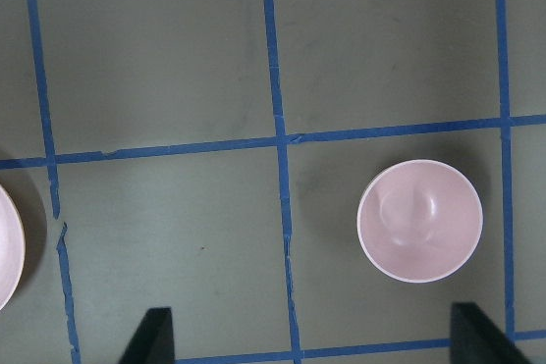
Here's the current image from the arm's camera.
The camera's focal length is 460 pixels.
Horizontally, the small pink bowl at (420,209) is offset from the gripper to the right.
To be level with the small pink bowl at (420,209), the gripper must still advance 32 cm.
